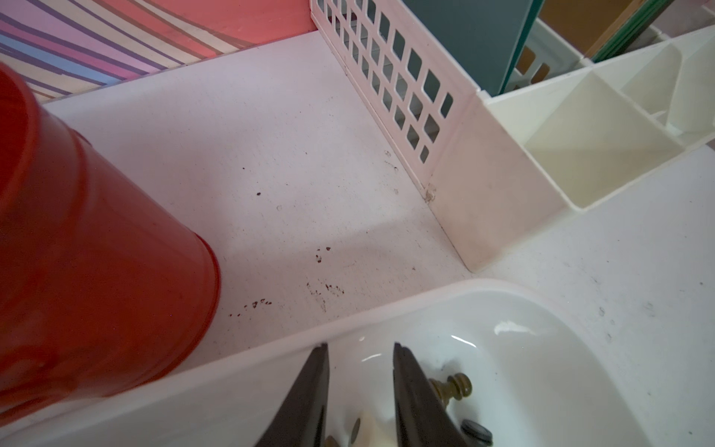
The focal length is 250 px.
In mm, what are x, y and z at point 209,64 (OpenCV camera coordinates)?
(-147, -143, 245)

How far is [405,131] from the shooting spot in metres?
0.204

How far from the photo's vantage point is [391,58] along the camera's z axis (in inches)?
7.77

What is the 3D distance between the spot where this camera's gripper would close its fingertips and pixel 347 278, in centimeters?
7.5

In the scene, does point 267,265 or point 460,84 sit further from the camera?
point 267,265

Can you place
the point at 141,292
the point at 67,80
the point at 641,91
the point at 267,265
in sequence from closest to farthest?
the point at 141,292, the point at 267,265, the point at 641,91, the point at 67,80

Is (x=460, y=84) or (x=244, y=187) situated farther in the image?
(x=244, y=187)

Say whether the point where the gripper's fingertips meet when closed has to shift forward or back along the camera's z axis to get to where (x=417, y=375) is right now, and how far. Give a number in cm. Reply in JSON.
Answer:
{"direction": "back", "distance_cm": 1.9}

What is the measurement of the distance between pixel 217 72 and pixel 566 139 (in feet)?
0.999

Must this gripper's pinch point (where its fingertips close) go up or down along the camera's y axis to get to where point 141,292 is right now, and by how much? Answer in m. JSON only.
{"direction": "up", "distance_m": 0.024}

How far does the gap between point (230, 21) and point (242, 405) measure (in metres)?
0.320

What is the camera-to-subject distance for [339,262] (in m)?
0.174

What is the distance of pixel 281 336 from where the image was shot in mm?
150

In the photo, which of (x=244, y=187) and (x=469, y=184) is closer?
(x=469, y=184)

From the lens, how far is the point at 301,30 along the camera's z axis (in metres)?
0.299

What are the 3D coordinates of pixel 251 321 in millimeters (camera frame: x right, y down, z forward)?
(-65, 58, 152)

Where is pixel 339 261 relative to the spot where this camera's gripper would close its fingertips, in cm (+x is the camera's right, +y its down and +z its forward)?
(-1.3, -2.3, 7.9)

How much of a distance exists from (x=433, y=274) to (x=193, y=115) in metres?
0.235

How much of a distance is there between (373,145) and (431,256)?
0.338ft

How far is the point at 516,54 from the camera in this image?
0.127 m

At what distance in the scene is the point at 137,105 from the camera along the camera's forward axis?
21.7cm

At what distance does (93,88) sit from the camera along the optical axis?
24.0cm

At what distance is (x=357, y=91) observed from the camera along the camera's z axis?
0.812 feet

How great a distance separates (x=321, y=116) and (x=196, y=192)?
120 mm

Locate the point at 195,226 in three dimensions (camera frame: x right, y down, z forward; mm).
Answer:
(-114, 5, 175)

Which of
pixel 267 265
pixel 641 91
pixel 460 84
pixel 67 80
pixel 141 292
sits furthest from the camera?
pixel 67 80

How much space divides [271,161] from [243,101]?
2.79 inches
